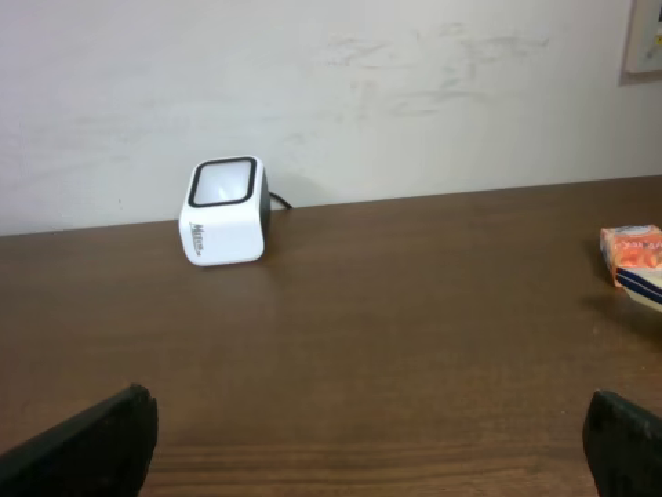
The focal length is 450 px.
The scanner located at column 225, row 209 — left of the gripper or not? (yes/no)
Yes
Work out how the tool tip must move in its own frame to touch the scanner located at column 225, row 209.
15.9 centimeters to the left, 9.4 centimeters down, 38.9 centimeters forward
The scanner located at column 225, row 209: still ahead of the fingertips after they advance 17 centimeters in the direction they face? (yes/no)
Yes
